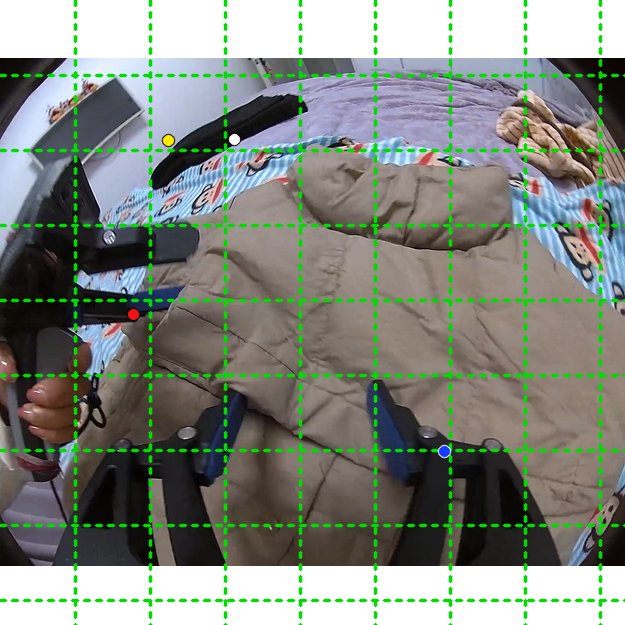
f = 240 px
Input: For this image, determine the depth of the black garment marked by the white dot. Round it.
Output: 0.46 m.
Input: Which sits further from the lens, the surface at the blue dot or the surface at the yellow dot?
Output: The surface at the yellow dot.
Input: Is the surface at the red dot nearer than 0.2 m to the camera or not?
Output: Yes.
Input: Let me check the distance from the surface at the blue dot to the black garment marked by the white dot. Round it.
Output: 0.69 m.
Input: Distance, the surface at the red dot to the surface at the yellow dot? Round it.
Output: 1.38 m.
